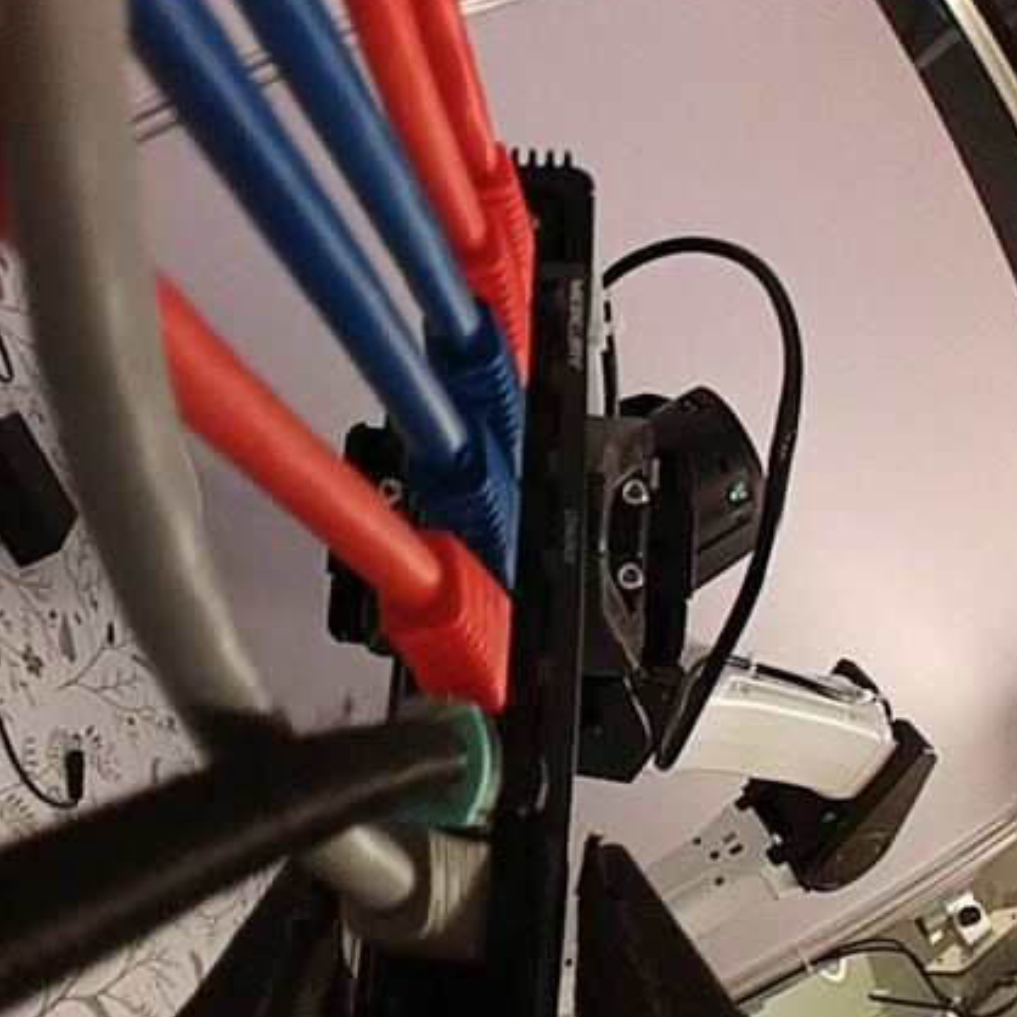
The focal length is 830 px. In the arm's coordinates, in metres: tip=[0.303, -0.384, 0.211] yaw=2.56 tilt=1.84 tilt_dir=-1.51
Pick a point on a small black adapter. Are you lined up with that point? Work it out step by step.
Small black adapter: pixel (10, 478)
Going straight down, the gripper lands at: (462, 879)
Gap right in the image: about -0.205 m
Gap up in the image: about 0.278 m
Image right, in the arm's axes = (cos(yaw), sin(yaw)) = (cos(2.56), sin(2.56)) = (-0.836, 0.549)
Image up, in the arm's axes = (-sin(yaw), cos(yaw)) = (-0.549, -0.836)
Move = gap right * image right + gap up * image up = -0.205 * (-0.836, 0.549) + 0.278 * (-0.549, -0.836) = (0.019, -0.345) m
Target = tip + move = (0.303, -0.384) + (0.019, -0.345) = (0.322, -0.729) m
Length of the move = sqrt(0.019^2 + (-0.345)^2) = 0.346 m
Lined up (within 0.02 m)? 0.346 >= 0.02, so no
